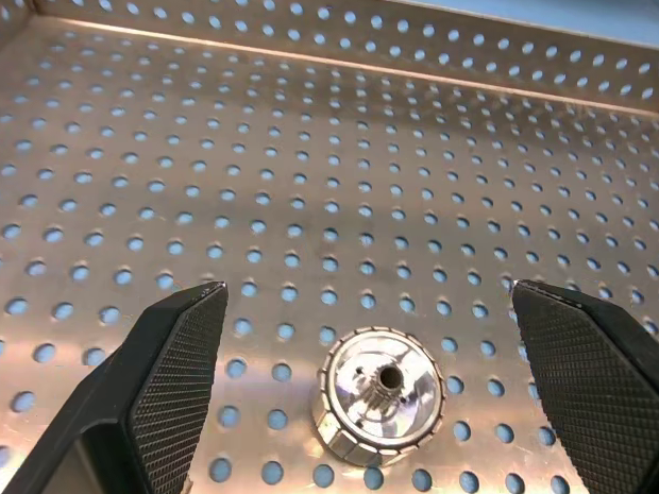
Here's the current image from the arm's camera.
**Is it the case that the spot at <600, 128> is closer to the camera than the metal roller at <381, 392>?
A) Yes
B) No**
B

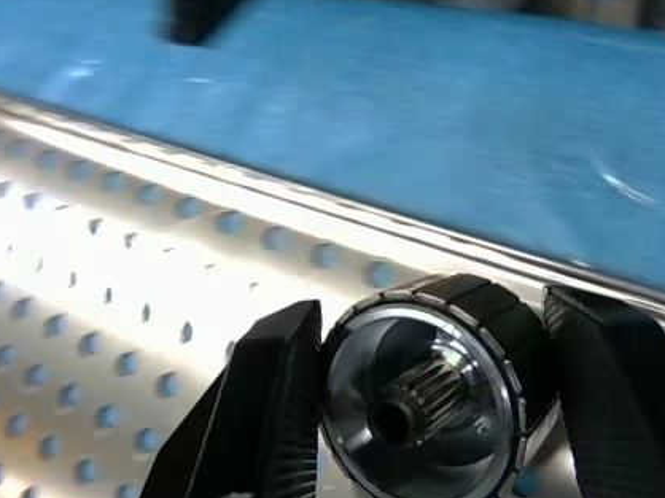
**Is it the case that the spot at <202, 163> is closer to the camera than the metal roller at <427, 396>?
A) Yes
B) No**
B

